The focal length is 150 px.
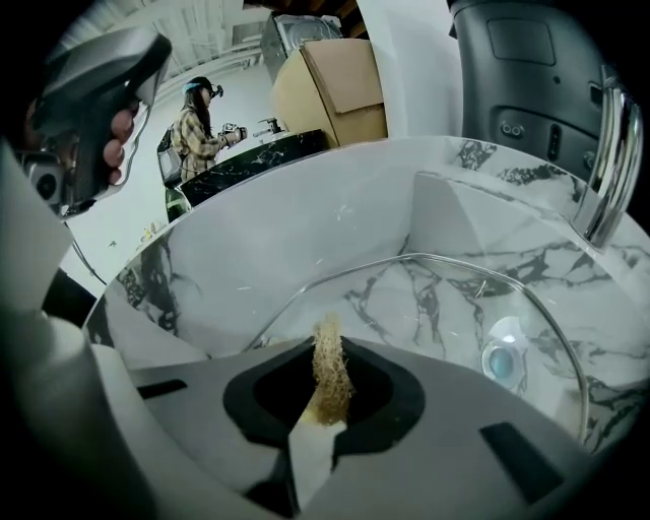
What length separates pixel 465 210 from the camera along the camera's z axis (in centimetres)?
11.9

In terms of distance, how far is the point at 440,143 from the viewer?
143 millimetres

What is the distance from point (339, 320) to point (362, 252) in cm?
8.6

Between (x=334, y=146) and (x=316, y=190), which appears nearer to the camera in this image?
(x=316, y=190)

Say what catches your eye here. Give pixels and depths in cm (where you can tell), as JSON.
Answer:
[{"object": "marble sink", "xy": [305, 234], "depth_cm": 12.6}, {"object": "plaid shirt", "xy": [198, 127]}]

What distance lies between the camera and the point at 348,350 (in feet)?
0.281

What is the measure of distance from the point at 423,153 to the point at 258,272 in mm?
215

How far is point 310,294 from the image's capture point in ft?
0.567

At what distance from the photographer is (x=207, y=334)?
0.407ft

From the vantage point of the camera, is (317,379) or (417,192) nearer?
(317,379)

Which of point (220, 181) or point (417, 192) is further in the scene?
point (220, 181)

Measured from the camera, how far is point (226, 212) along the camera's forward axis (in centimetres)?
8.8

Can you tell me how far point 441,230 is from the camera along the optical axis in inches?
6.19

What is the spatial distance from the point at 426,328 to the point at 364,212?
5.67 inches

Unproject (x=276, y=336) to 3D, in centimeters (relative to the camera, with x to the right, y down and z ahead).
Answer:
(-6.2, 9.3, 17.5)

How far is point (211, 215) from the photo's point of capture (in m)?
0.083

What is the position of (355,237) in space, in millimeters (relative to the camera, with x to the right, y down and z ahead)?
(31, -26, 158)

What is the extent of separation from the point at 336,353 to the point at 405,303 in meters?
0.124
